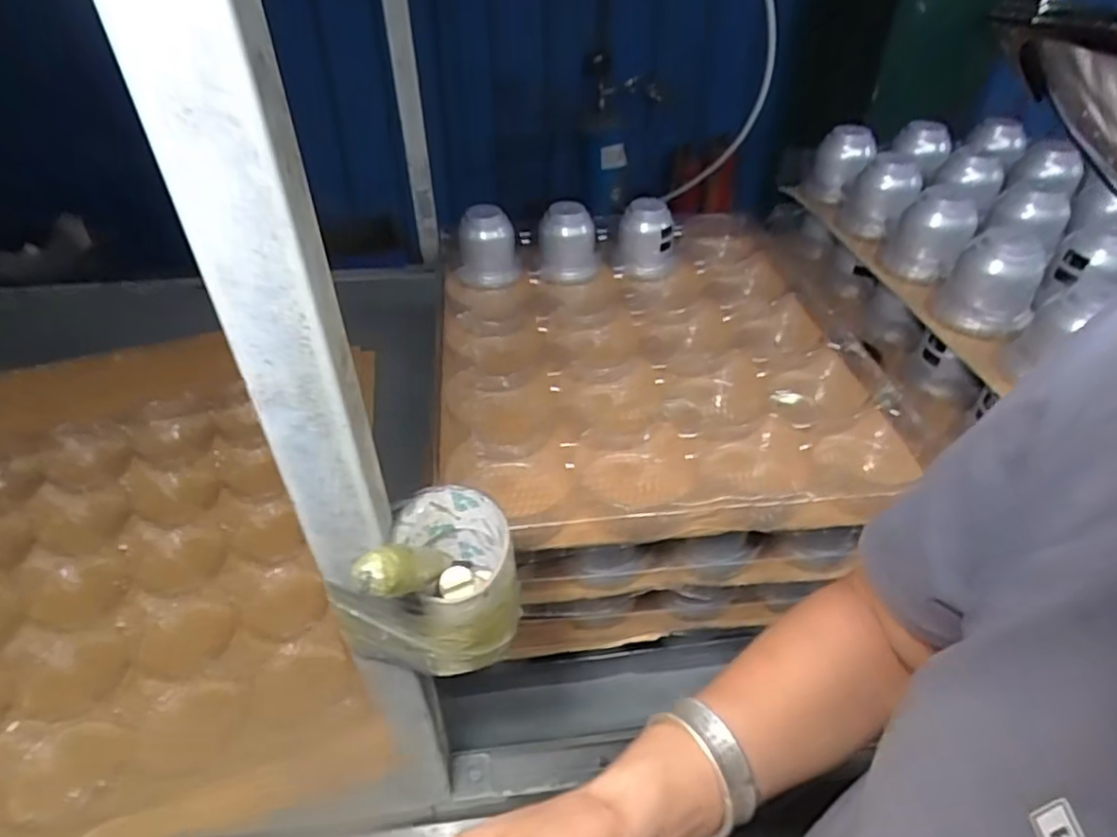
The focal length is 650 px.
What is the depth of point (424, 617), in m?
0.381
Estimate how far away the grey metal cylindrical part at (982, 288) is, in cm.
62.2
